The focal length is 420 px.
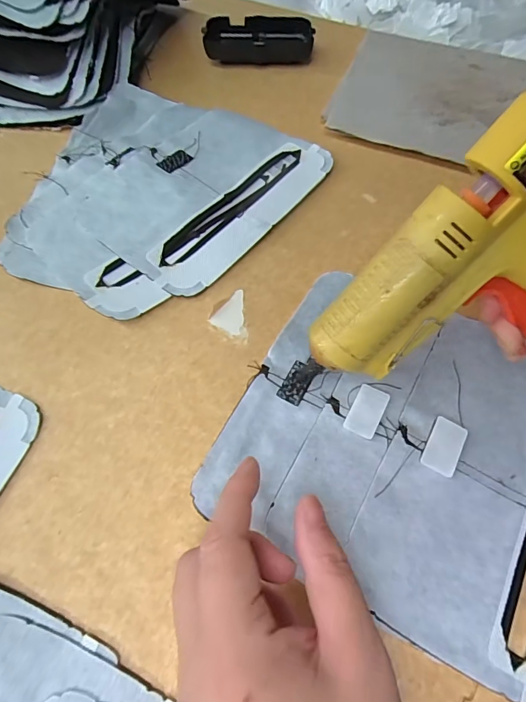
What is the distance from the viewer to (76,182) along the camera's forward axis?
345mm

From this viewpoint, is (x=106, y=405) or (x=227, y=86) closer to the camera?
(x=106, y=405)

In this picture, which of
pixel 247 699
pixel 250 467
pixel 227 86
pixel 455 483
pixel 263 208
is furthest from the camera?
pixel 227 86

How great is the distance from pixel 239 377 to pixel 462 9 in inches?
21.82

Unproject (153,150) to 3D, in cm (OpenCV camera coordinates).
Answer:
(-9.3, -17.2, 35.4)

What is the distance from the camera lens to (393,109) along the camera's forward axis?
392 mm

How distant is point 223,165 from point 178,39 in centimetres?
23.8

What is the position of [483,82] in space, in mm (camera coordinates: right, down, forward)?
(226, -275, 417)

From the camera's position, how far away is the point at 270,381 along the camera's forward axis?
273 mm

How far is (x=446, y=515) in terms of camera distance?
0.232 meters

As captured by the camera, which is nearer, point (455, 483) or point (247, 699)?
point (247, 699)

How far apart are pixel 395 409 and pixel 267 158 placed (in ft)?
0.797

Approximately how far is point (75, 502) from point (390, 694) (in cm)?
18.2

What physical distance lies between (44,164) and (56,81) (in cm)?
7.4

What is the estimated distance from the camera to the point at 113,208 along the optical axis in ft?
1.076

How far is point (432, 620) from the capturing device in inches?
8.32

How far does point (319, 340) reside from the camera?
237 millimetres

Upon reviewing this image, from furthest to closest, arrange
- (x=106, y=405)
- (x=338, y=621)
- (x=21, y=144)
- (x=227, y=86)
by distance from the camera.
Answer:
1. (x=227, y=86)
2. (x=21, y=144)
3. (x=106, y=405)
4. (x=338, y=621)

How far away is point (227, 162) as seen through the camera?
35.1 centimetres

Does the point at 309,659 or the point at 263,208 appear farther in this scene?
the point at 263,208

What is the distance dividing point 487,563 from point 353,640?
0.378 feet

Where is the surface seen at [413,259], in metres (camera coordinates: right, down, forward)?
(0.076, -0.046, 0.207)

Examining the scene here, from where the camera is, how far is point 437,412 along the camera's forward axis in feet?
0.842
